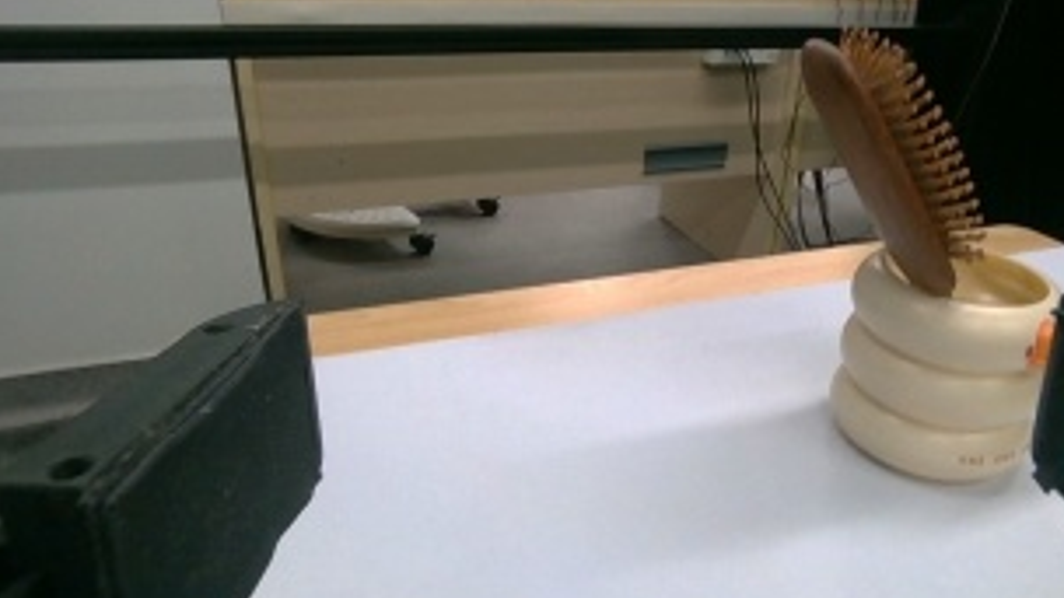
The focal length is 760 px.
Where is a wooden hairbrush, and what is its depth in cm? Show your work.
Location: (883, 120)
Opposite edges: (840, 36), (954, 257)
Apparent span = √((954 − 840)² + (257 − 36)²) = 249 px
Physical span ≈ 11.1 cm
Depth = focal length × physical span / apparent span = 760 × 11.1 / 249 = 33.9 cm
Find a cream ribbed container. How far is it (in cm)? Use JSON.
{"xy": [939, 375], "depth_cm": 36.1}
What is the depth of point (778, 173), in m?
1.82
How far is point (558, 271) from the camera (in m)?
2.01
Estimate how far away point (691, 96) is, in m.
1.66
